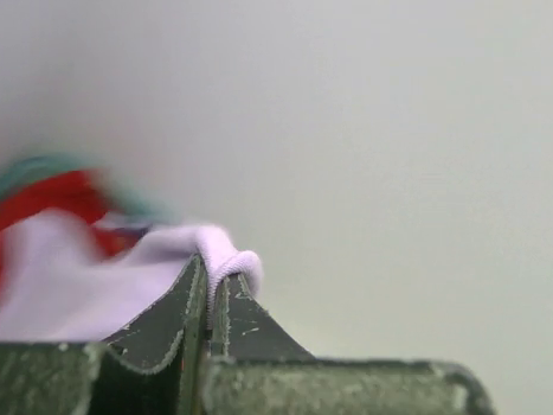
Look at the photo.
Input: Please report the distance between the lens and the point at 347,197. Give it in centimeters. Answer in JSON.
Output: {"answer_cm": 52.6}
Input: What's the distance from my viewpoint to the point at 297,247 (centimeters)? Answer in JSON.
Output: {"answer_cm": 59.7}
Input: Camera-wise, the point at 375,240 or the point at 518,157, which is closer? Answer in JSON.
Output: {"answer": "point at 518,157"}
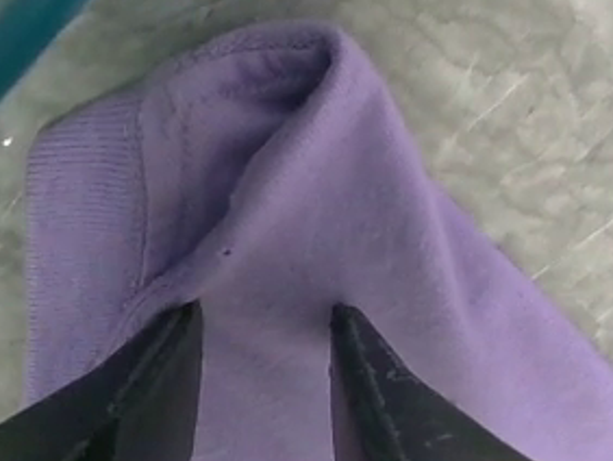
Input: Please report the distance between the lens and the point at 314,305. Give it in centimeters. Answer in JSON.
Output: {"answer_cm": 15.7}
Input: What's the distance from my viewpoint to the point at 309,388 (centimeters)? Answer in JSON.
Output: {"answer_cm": 16.8}
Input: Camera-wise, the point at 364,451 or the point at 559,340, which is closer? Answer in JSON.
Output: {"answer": "point at 364,451"}
